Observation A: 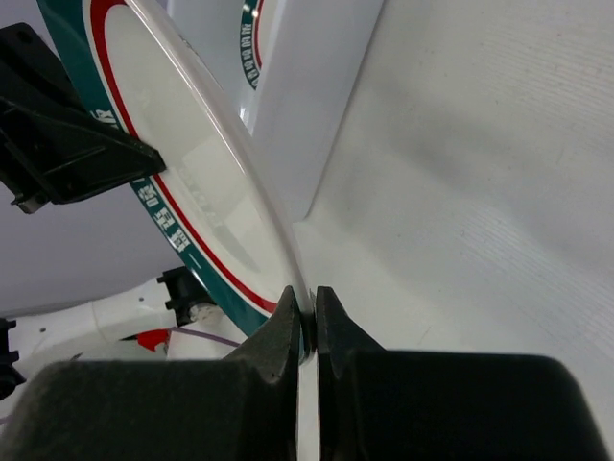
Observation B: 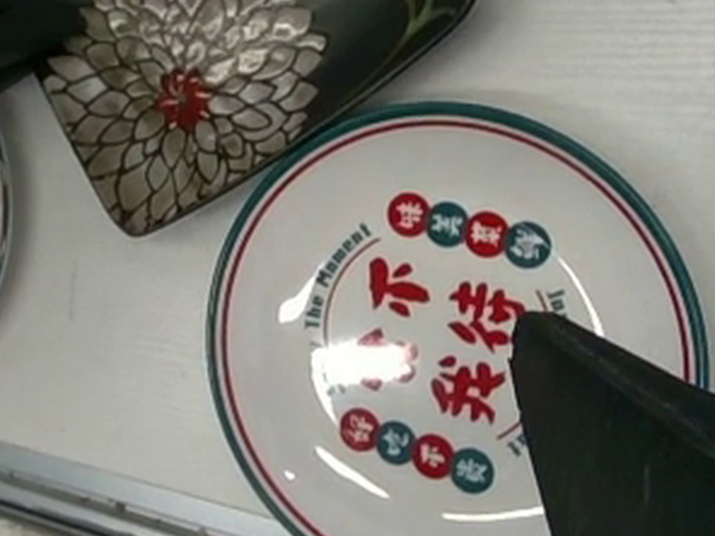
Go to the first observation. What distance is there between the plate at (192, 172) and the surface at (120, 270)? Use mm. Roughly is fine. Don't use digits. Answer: Seven hundred twenty-four millimetres.
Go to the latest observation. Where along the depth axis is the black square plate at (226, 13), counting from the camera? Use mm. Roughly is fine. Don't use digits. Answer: Four hundred four millimetres.
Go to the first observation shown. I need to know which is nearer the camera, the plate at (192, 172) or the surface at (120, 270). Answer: The plate at (192, 172).
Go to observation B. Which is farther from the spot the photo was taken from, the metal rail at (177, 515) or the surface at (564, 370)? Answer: The metal rail at (177, 515).
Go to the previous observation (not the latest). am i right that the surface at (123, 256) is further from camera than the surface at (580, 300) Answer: Yes.
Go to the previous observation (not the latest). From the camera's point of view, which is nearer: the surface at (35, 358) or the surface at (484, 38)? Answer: The surface at (484, 38).
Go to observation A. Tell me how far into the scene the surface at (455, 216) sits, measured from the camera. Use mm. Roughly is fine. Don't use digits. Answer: Three hundred sixty-nine millimetres.
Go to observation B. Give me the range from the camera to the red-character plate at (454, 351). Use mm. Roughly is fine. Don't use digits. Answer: Three hundred ninety-four millimetres.
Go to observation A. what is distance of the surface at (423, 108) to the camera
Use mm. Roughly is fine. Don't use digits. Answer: Three hundred eighty-eight millimetres.
